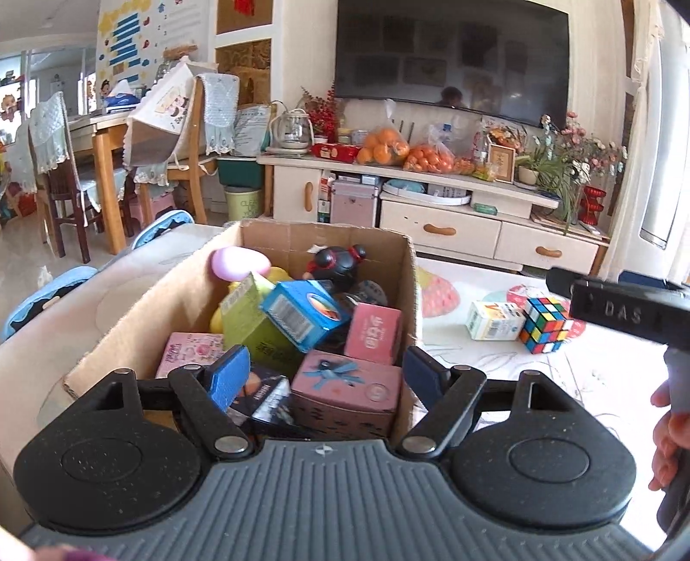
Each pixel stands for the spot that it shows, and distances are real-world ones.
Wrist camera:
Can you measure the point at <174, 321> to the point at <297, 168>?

Around 1230 mm.

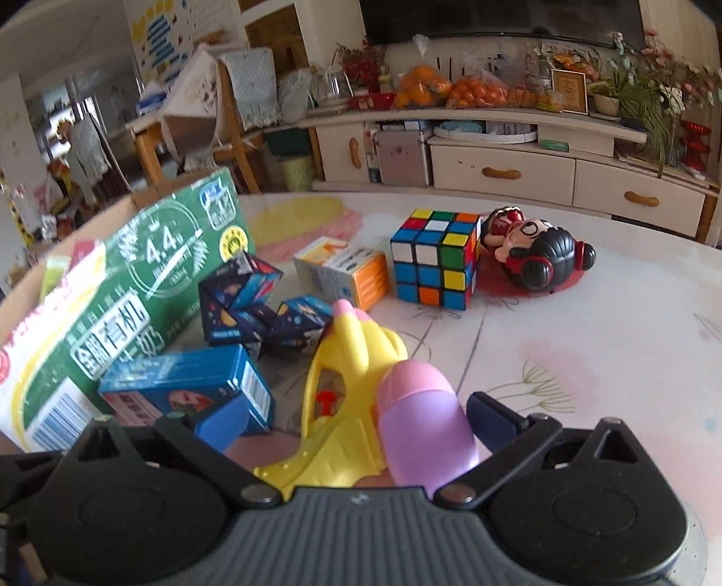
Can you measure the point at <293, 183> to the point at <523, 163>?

Around 1077 mm.

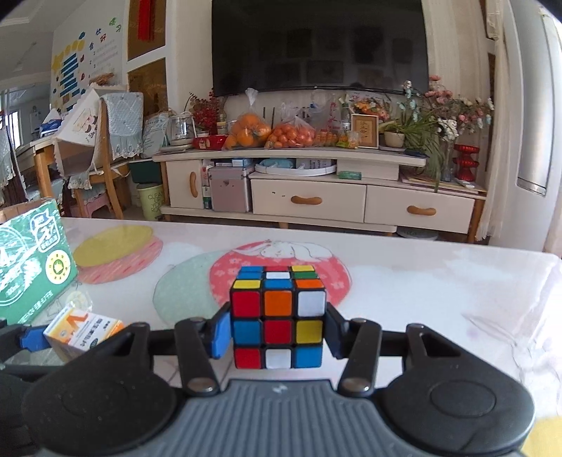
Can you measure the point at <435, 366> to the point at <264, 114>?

Around 1430 mm.

